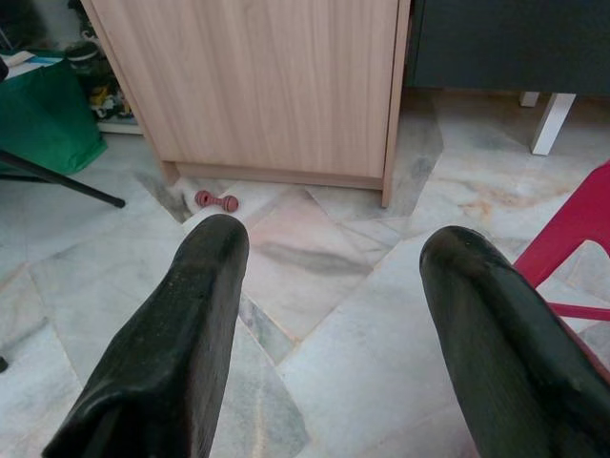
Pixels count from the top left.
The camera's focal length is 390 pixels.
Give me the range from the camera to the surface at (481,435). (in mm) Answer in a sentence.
The scene depth at the surface at (481,435) is 74 millimetres.

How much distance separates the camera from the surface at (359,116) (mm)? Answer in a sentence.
The distance from the camera to the surface at (359,116) is 747 millimetres.

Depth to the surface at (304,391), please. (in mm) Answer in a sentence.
The surface at (304,391) appears at a camera distance of 633 millimetres.

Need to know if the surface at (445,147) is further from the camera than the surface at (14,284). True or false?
True.

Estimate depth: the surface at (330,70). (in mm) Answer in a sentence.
From the lens, the surface at (330,70) is about 689 millimetres away.

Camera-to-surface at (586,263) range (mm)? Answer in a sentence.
The image puts the surface at (586,263) at a depth of 763 millimetres.

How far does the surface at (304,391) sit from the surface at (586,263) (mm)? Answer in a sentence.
As the crow flies, the surface at (586,263) to the surface at (304,391) is 613 millimetres.

